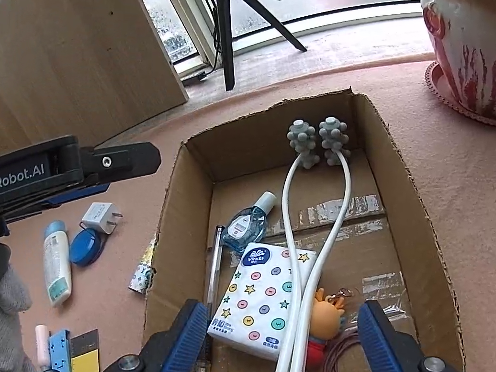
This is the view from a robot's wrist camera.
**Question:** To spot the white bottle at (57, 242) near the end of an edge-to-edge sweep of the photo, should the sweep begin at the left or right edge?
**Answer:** right

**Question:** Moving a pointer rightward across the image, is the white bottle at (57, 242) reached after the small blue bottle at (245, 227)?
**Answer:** no

